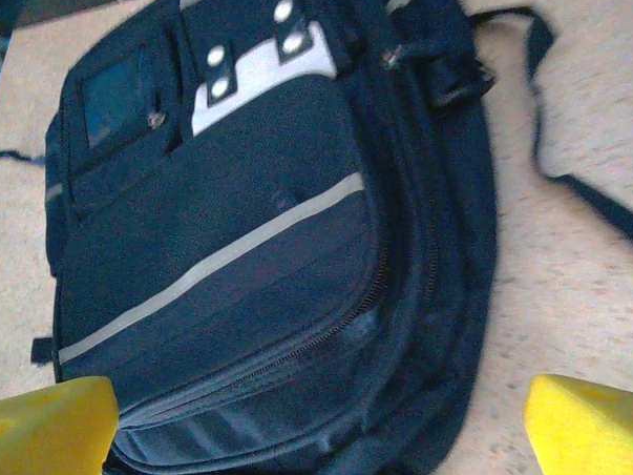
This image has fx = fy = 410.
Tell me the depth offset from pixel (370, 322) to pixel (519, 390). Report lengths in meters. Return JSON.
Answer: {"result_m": 0.050}
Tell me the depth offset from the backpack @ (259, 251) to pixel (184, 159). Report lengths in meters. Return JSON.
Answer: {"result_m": 0.062}
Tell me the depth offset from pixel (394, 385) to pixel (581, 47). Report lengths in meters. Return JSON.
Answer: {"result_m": 0.077}
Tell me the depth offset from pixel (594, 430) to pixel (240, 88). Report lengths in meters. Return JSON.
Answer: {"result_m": 0.211}
